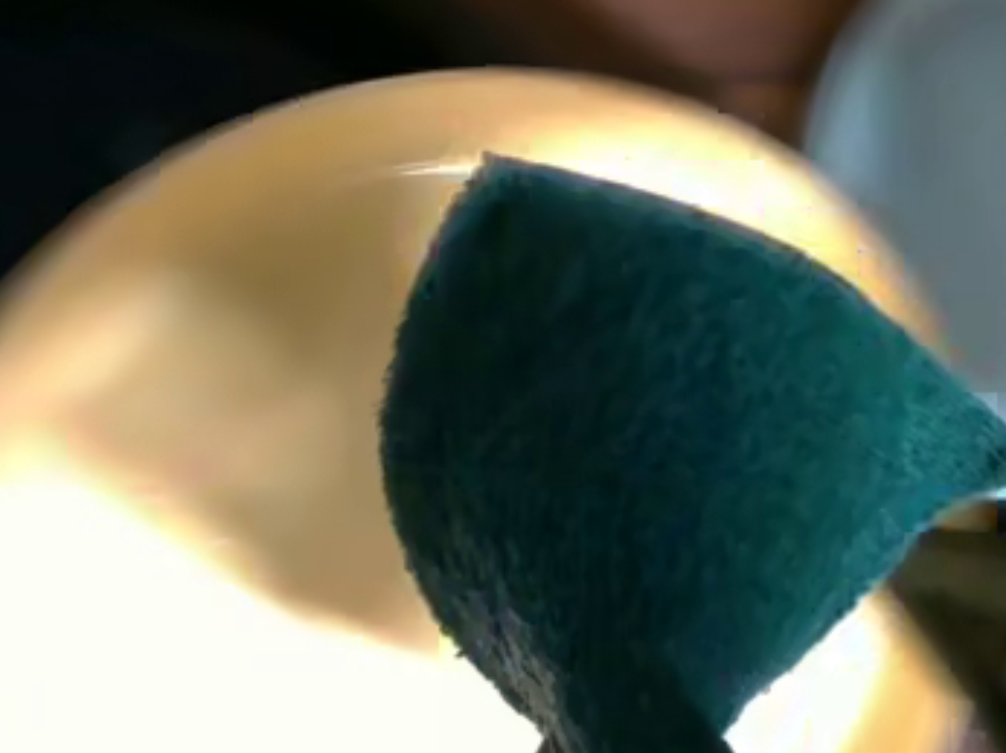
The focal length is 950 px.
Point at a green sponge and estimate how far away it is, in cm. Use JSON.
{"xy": [678, 440], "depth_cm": 8.3}
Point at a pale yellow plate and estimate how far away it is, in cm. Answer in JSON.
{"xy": [181, 707], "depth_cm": 16.5}
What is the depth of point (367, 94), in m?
0.163
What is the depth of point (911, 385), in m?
0.092
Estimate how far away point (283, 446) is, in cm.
16.9
